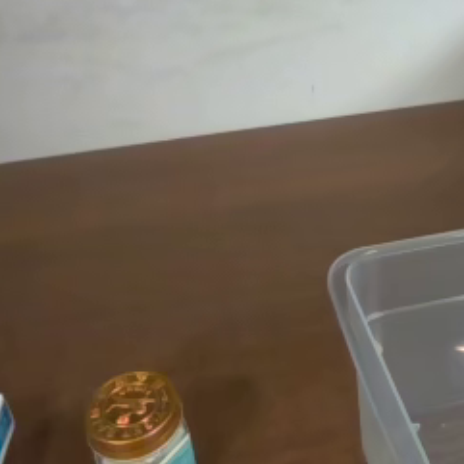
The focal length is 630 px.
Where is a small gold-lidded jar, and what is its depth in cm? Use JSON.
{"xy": [139, 436], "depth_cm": 24.6}
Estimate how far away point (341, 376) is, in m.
0.333
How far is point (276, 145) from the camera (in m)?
0.594
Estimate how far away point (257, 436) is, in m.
0.302
